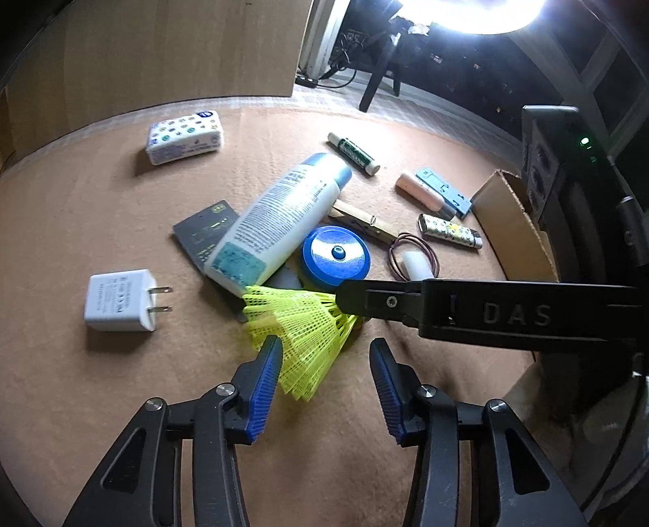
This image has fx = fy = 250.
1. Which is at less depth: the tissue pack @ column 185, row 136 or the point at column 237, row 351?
the point at column 237, row 351
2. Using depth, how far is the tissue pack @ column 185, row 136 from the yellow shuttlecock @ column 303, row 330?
about 7.9 inches
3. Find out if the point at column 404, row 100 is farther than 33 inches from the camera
no
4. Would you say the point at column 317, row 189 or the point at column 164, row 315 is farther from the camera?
the point at column 317, row 189
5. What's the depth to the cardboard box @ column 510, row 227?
about 8.5 inches
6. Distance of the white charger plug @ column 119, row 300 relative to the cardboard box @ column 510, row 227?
about 13.7 inches
